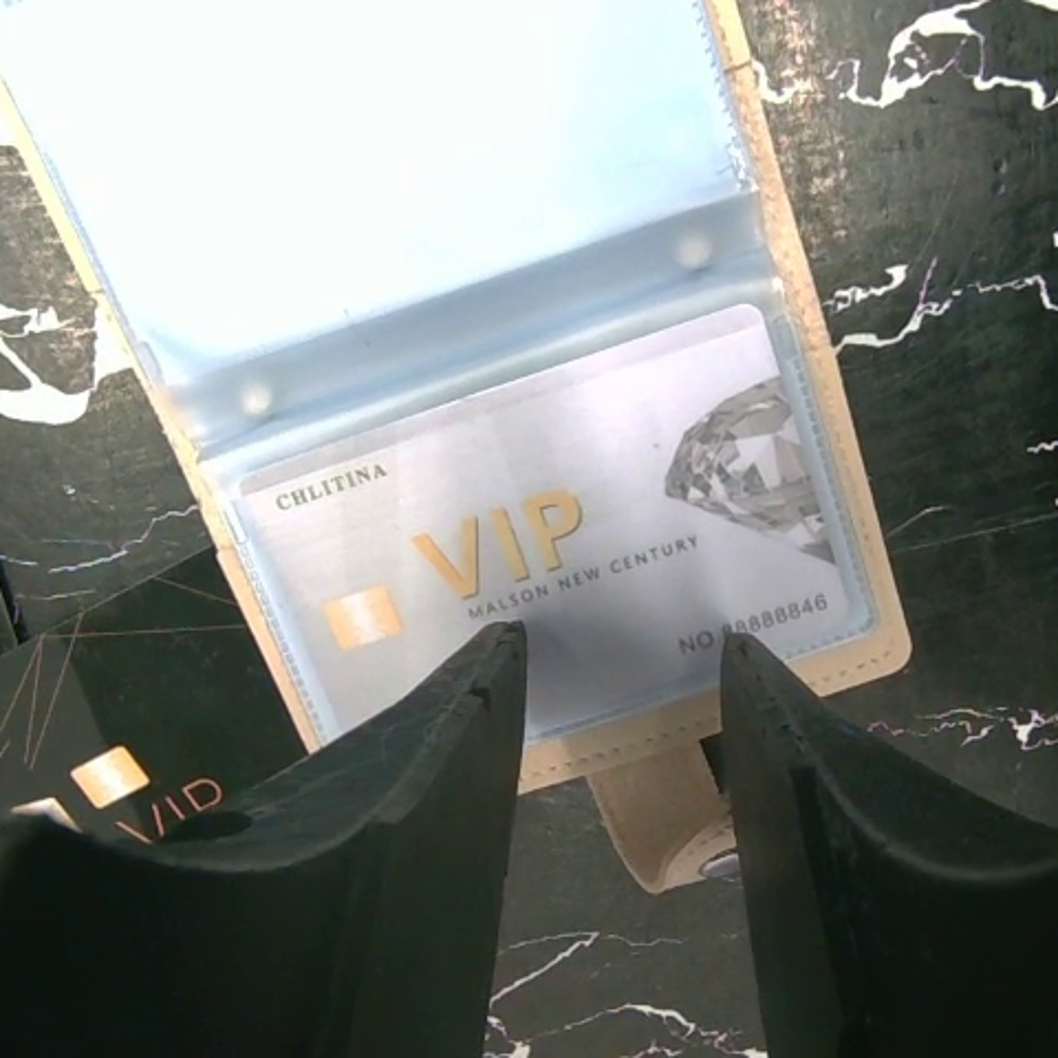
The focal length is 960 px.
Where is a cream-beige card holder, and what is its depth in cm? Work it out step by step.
Pixel: (433, 241)
Opposite edges: (200, 498), (790, 213)
Span in the image = sqrt((790 - 200)^2 + (498 - 213)^2) = 655 px
Real span ≈ 10.4 cm
Depth = focal length * real span / span in the image = 960 * 10.4 / 655 = 15.2 cm
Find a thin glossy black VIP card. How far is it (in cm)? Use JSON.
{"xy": [122, 726], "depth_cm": 16.6}
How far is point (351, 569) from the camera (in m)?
0.155
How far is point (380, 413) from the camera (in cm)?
14.9
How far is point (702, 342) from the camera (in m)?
0.146
